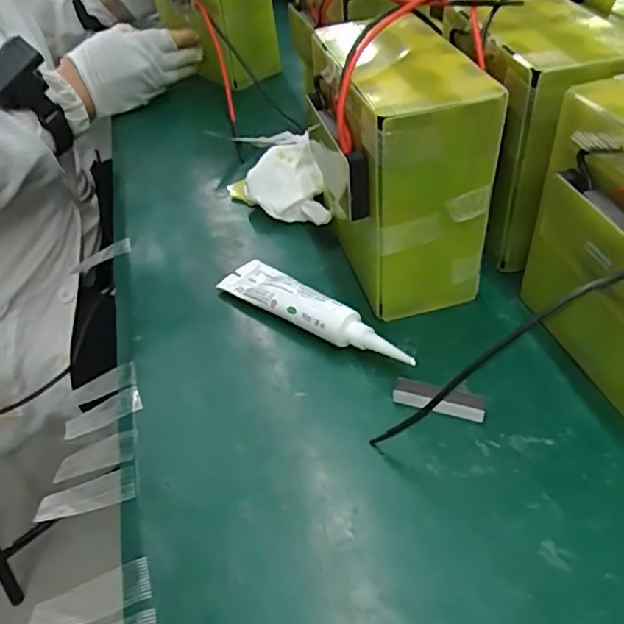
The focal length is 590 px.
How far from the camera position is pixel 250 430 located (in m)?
0.339

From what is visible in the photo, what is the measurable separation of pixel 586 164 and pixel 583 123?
2.0 cm

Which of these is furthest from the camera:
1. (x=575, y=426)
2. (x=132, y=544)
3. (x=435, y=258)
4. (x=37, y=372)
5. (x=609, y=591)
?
(x=37, y=372)

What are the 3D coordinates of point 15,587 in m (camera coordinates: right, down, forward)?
(-0.500, 0.465, 0.992)

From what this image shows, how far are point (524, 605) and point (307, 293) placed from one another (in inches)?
8.63

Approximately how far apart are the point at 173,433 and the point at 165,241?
0.189 meters

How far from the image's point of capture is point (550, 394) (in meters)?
0.342

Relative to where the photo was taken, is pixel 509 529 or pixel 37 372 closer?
pixel 509 529

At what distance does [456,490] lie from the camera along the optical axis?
30.4 centimetres

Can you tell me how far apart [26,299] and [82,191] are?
0.156 metres

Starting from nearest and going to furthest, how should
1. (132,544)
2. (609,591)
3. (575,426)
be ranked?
(609,591), (132,544), (575,426)

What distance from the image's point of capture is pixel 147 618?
0.266 meters

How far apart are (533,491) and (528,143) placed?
0.203 meters

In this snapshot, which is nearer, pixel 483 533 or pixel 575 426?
pixel 483 533

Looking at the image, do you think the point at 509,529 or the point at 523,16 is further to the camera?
the point at 523,16

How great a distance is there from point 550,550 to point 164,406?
224 millimetres

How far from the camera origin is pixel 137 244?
1.533 ft

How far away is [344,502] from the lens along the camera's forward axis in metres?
0.304

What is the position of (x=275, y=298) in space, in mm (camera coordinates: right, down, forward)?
(-25, -9, 401)

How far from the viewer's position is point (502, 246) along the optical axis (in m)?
0.412

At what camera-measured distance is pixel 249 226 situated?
0.496 metres

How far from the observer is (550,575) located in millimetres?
271

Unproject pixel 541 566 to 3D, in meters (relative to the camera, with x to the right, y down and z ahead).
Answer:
(0.107, 0.119, 0.274)
